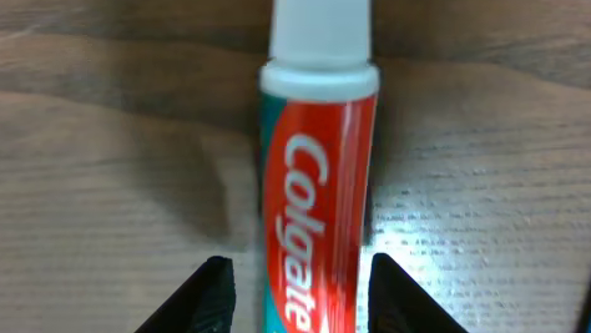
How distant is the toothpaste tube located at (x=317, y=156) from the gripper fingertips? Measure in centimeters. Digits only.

3.5

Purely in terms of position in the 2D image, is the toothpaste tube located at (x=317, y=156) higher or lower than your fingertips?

higher

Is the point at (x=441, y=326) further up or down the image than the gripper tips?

down

